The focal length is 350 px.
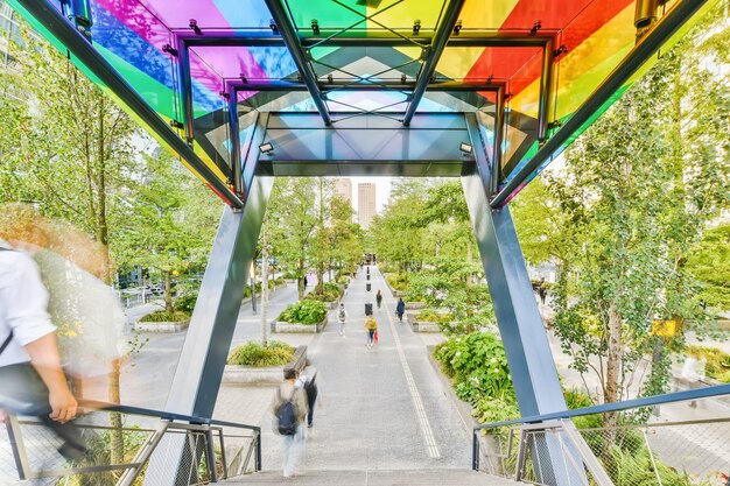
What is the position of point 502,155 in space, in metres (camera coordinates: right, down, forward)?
(2.18, -1.39, 5.58)

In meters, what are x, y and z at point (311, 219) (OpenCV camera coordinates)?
(-2.81, -1.24, 18.59)

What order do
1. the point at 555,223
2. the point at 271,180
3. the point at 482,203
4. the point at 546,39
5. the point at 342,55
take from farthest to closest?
the point at 555,223 → the point at 271,180 → the point at 482,203 → the point at 342,55 → the point at 546,39

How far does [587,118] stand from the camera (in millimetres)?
3275

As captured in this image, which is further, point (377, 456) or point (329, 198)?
point (329, 198)

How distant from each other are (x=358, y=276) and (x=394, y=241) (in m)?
25.7

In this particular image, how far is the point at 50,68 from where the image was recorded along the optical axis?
15.9 ft

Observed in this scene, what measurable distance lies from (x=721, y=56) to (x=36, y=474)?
8.97m

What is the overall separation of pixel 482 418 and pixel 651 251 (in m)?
4.85

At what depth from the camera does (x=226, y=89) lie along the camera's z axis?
5.49 meters

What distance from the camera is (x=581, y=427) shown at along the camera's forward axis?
7.33 m

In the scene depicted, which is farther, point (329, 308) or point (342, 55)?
point (329, 308)

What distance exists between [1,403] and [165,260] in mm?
8554

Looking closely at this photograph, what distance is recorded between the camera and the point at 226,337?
5.78m

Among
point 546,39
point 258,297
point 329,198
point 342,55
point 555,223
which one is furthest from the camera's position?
point 258,297

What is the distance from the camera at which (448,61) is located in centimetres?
527

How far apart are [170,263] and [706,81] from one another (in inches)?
492

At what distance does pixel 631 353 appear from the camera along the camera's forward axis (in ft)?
19.8

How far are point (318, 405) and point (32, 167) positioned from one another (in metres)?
6.38

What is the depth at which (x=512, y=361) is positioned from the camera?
18.5 ft

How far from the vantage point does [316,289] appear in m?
24.3

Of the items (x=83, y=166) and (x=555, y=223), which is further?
(x=555, y=223)

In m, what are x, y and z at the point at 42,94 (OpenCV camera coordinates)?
(-4.46, -2.05, 4.86)
